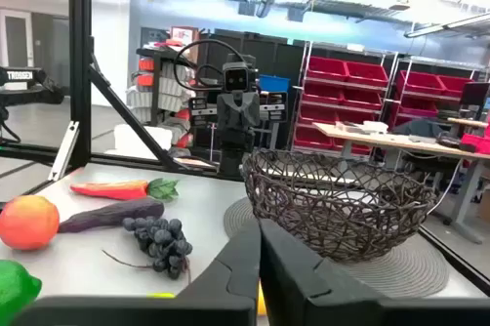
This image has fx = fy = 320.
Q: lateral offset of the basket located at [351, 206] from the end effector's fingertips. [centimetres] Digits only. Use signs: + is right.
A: 14.7
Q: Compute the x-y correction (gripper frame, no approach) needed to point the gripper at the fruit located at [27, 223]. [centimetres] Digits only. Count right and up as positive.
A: [-24.9, -12.8]
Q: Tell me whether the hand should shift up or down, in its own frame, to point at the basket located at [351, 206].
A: down
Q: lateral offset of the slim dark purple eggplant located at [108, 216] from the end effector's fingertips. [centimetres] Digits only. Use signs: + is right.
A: -18.8
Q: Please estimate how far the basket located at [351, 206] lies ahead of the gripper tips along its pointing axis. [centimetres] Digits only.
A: 26.1
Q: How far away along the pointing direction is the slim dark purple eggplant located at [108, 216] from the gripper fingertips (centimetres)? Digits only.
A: 32.8
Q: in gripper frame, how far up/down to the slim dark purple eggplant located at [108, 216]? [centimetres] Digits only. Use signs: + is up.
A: -16.7
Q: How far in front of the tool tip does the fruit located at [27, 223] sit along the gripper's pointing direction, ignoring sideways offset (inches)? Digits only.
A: 9.3
